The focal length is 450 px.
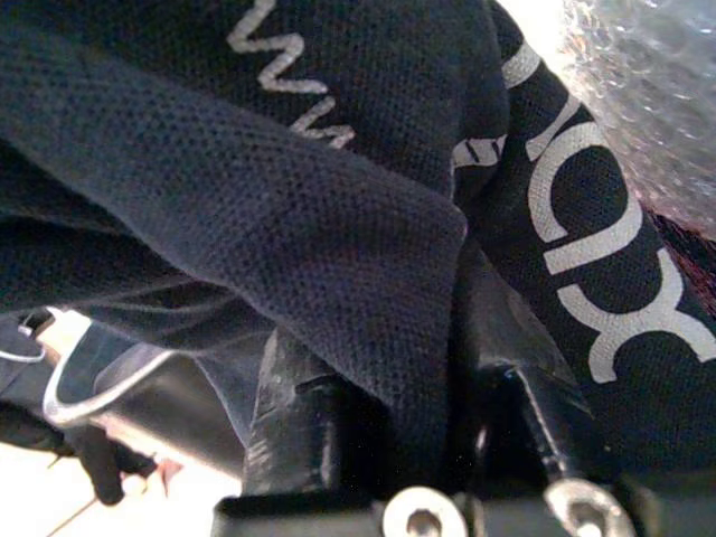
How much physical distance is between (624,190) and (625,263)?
0.050 feet

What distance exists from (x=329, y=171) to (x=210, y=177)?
14 millimetres

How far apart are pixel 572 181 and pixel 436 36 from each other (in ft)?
0.156

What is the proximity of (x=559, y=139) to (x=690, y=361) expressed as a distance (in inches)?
1.99

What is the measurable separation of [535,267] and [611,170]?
0.082ft

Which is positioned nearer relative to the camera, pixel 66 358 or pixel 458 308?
pixel 458 308

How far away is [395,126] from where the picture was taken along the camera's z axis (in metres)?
0.063

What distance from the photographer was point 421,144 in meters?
0.064

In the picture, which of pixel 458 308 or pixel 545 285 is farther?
pixel 545 285

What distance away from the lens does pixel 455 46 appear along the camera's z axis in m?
0.067

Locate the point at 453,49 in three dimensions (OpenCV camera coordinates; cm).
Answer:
(1.4, -3.1, 6.7)

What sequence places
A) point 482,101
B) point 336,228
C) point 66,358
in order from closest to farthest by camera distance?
point 336,228 < point 482,101 < point 66,358

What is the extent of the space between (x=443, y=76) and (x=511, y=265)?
1.92 inches

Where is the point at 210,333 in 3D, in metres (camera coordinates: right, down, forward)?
(-0.034, 0.016, 0.105)

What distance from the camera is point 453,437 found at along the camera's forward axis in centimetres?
5.9

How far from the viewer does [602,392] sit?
0.092m

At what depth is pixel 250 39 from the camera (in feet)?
0.195

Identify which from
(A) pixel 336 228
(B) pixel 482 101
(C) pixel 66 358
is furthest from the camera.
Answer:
(C) pixel 66 358

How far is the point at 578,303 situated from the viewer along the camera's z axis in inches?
3.72

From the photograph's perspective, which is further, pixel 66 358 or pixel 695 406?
pixel 66 358

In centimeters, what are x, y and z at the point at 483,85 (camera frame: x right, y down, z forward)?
(2.1, -3.0, 7.7)

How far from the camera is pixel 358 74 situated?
2.40 inches

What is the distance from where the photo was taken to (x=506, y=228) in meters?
0.097
